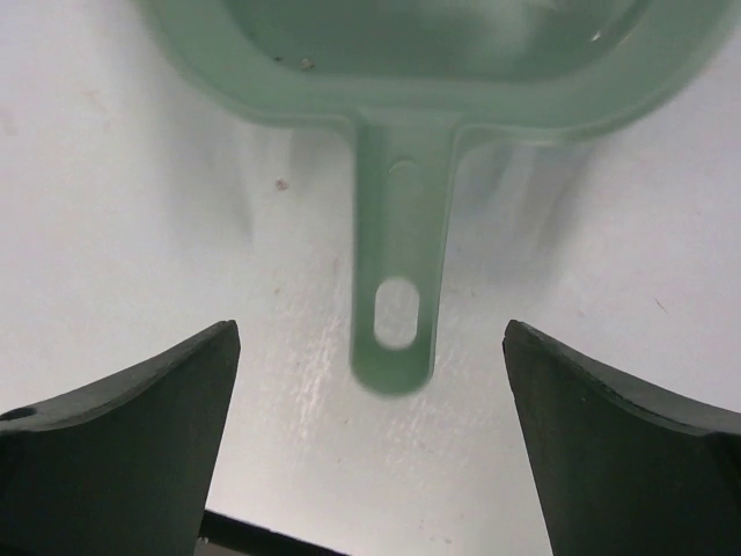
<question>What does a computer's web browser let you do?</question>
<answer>A web browser lets you open and view pages on the internet.</answer>
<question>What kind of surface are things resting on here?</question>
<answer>They are resting on a pale, whitish flat surface with some small specks on it.</answer>
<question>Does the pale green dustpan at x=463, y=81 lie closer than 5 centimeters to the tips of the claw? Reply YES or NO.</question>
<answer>NO</answer>
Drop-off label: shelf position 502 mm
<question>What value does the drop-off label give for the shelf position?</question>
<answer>The label gives a shelf position of 502 mm.</answer>
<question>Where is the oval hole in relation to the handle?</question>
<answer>The oval hole is in the handle, close to its rounded end.</answer>
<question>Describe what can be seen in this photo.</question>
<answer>A green plastic object that looks like a dustpan lies with its handle pointing toward the camera's gripper. Two dark gripper fingers come in from the lower left and lower right corners. A few small crumbs or specks are scattered around.</answer>
